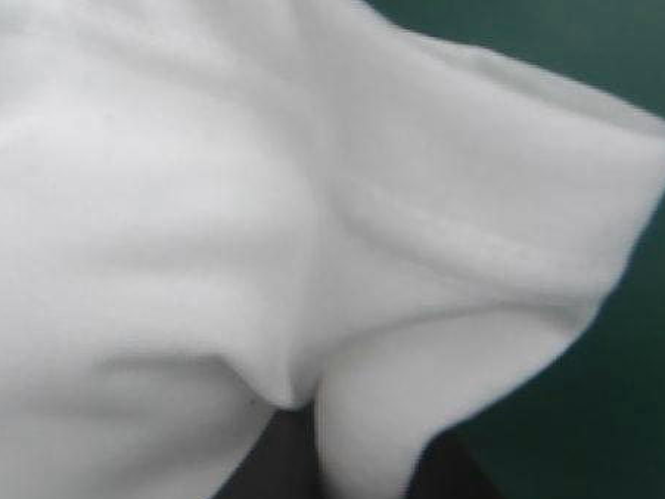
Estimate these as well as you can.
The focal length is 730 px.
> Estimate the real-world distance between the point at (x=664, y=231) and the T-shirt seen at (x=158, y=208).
8.6 cm.
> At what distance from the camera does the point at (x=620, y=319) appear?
12.9 cm.
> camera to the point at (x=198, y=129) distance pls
12.5 cm.
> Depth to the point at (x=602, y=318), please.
13.0 cm.
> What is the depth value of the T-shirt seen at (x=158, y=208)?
12.4 cm.
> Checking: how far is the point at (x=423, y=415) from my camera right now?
10.4 cm.
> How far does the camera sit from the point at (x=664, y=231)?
12.4 cm.
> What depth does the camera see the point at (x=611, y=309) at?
12.9 cm.
